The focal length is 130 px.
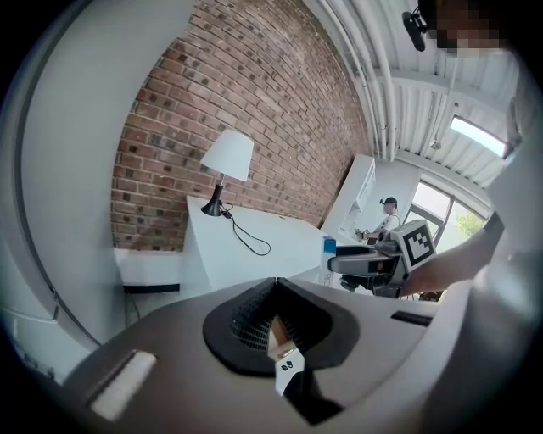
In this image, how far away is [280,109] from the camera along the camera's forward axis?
729 millimetres

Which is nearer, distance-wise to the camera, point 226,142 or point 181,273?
point 226,142

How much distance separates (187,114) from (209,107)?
0.114m

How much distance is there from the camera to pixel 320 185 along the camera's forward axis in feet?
4.756

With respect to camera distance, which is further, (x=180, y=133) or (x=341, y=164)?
(x=341, y=164)

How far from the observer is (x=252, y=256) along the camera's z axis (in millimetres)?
417

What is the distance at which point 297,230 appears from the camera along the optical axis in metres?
0.990

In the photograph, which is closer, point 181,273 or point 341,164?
point 181,273

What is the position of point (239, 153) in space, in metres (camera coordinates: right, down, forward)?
(-0.134, -0.247, 0.470)

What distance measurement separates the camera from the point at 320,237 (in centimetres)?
107.0

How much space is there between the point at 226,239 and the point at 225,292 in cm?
38.9

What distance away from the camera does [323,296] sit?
71 mm

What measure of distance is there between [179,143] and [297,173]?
919mm

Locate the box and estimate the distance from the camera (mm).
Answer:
[329,248], 201 mm

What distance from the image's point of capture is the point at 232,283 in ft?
0.910

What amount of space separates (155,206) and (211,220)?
374mm

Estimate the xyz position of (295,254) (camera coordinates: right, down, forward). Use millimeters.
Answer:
(103, 184, 577)

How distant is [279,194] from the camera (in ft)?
3.603
